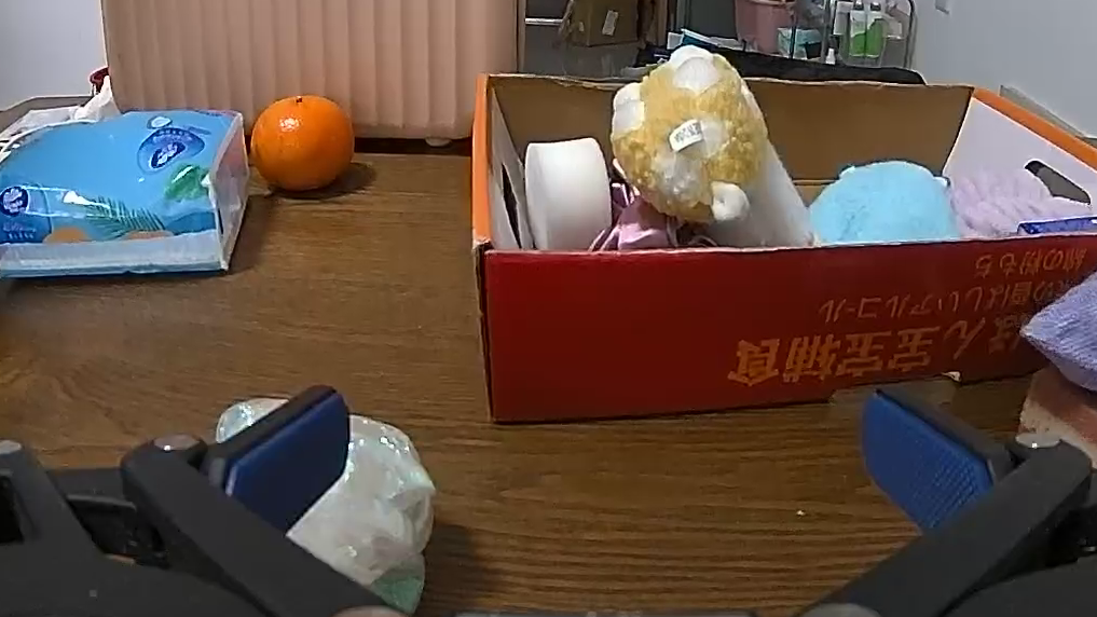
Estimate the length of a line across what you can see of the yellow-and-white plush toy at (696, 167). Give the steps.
Actual size ≈ 5.2 cm
Edges: (640, 194), (767, 135)
Size in the image = √((767 - 640)² + (194 - 135)²) = 140 px
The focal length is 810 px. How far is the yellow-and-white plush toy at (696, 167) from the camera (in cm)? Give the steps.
Depth = focal length × actual size / size in the image = 810 × 5.2 / 140 = 30.1 cm
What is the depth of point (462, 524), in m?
0.234
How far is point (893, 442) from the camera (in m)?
0.122
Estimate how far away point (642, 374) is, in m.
0.278
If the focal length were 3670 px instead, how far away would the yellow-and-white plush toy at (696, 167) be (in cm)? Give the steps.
Depth = focal length × actual size / size in the image = 3670 × 5.2 / 140 = 136.3 cm
